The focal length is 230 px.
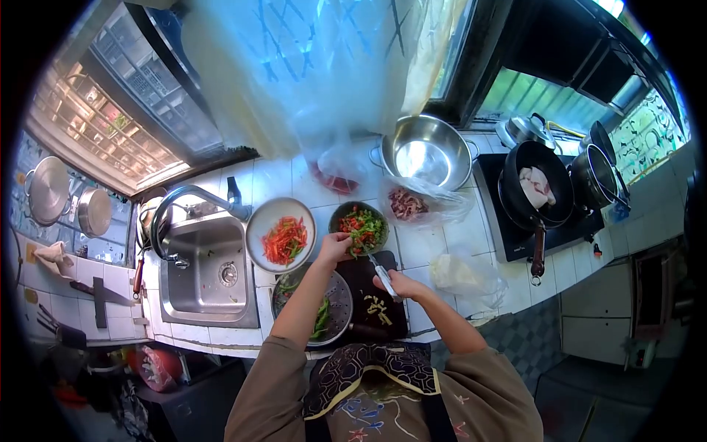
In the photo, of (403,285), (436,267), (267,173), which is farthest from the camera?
(267,173)

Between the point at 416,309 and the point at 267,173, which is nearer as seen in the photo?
the point at 416,309

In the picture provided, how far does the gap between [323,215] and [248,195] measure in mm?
298

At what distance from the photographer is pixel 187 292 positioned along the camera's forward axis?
2.582 feet

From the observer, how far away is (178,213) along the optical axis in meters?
0.732

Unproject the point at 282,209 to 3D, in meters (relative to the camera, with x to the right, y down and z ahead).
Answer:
(-0.221, -0.052, 0.645)

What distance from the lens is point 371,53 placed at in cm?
39.4

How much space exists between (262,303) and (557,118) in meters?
1.530

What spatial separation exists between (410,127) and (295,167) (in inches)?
15.77

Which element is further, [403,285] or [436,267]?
[436,267]

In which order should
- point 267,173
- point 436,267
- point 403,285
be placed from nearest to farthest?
point 403,285, point 436,267, point 267,173

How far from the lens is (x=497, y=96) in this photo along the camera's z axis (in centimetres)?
69.2

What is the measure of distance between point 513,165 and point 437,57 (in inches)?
14.02

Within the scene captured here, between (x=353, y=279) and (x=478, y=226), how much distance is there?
0.430 metres

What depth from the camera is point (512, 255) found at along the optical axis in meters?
0.562

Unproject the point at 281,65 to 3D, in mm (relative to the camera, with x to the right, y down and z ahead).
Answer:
(-164, -350, 380)

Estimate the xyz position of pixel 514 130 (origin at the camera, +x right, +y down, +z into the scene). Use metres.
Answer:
(0.614, -0.379, 0.673)

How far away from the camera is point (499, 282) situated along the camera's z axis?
40.9 cm

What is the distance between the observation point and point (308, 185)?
2.349 ft

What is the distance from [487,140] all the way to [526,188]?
31.0 centimetres

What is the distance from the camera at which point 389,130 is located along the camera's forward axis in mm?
641

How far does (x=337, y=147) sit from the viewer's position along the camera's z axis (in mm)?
599
